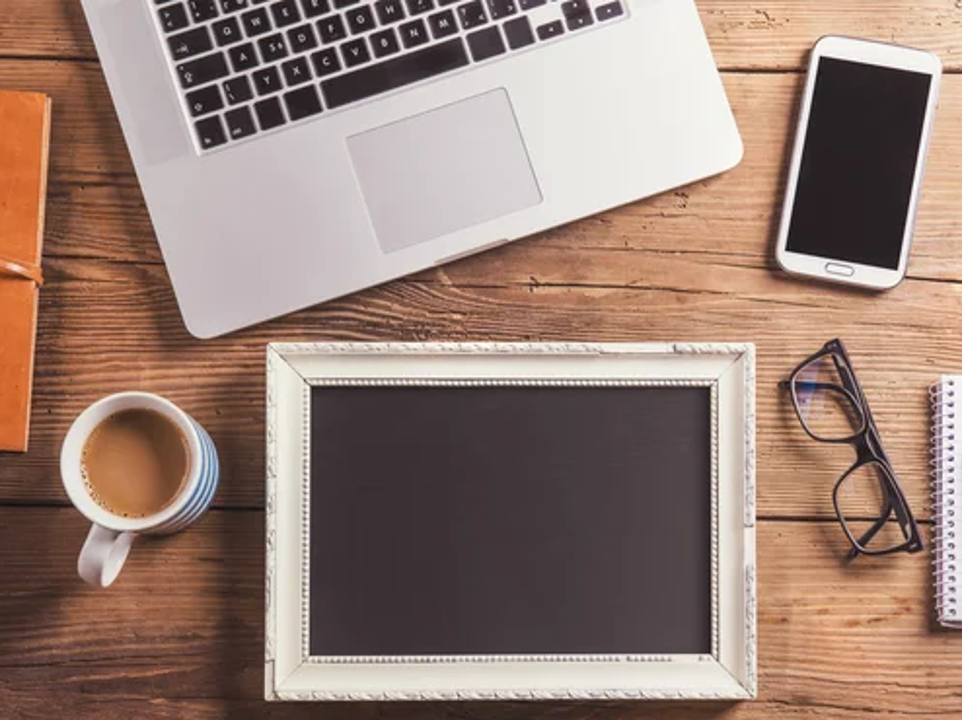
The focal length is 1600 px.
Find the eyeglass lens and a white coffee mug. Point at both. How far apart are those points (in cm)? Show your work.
Eyeglass lens: at (826, 399), depth ~ 100.6 cm
White coffee mug: at (127, 530), depth ~ 90.9 cm
Offset in the image plane ~ 42.5 cm
Depth offset = 100.6 - 90.9 = 9.7 cm
Straight-line distance = sqrt(offset in the image plane**2 + depth offset**2) = sqrt(42.5**2 + 9.7**2) = 43.6 cm
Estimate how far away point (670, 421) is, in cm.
96.1
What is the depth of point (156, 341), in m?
1.003
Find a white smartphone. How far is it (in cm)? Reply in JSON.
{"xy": [857, 162], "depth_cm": 99.9}
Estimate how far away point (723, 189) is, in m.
1.012
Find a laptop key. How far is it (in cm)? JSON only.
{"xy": [396, 72], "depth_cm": 97.3}
